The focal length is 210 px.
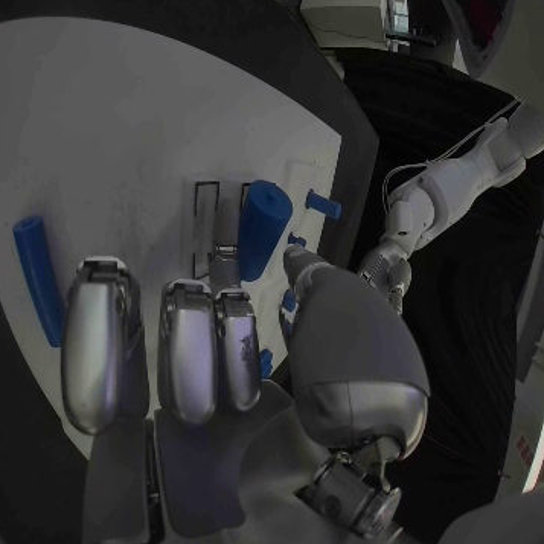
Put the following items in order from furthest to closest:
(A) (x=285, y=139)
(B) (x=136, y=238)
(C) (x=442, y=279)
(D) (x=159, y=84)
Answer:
1. (C) (x=442, y=279)
2. (A) (x=285, y=139)
3. (B) (x=136, y=238)
4. (D) (x=159, y=84)

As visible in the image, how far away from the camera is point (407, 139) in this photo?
3.383ft

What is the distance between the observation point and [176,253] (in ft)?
0.422

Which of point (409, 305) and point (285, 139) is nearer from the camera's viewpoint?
point (285, 139)

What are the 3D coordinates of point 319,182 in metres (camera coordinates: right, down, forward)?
(0.067, -0.101, 0.275)

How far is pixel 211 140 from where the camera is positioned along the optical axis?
0.121 metres

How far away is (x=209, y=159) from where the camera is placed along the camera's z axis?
0.125 metres

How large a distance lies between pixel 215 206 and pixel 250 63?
0.307 ft

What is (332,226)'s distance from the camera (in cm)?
39.3

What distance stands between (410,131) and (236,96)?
1.401 m

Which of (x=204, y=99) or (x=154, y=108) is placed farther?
(x=204, y=99)

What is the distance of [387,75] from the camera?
39.63 inches

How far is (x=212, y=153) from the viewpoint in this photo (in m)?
0.125

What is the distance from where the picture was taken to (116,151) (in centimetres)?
7.6

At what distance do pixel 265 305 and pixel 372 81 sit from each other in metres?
1.536

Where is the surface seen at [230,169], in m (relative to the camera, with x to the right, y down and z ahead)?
(-0.030, -0.061, 0.143)

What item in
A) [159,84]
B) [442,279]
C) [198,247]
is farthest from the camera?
[442,279]

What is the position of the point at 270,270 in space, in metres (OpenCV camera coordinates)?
(-0.002, -0.001, 0.240)

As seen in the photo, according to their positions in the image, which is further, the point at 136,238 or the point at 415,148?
the point at 415,148

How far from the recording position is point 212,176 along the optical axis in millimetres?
132

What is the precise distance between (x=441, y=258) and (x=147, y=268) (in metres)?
1.050

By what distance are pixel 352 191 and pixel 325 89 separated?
26.9 cm

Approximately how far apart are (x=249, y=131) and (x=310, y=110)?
0.105 m
